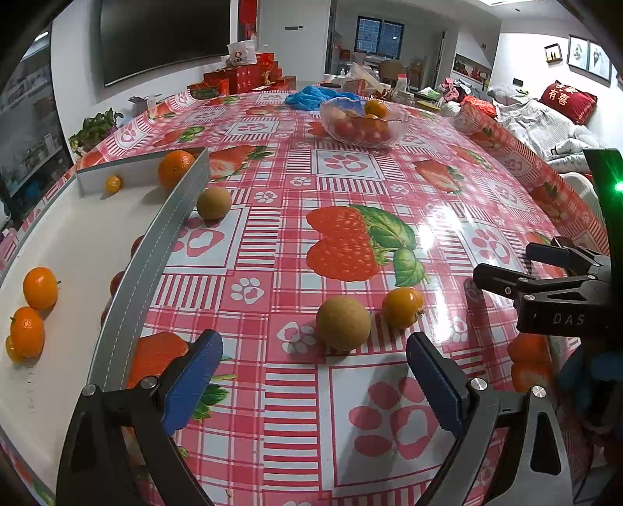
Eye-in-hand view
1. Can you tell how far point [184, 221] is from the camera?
Along the camera's viewing axis, point [184, 221] is 170 mm out.
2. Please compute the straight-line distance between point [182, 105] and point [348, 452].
The vector from point [182, 105] to point [348, 452] has a length of 698 mm.
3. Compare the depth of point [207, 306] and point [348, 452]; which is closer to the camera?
Looking at point [207, 306] and point [348, 452], the camera sits closer to point [348, 452].
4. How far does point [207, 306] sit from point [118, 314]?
As the crow flies, point [118, 314] to point [207, 306] is 54 mm.
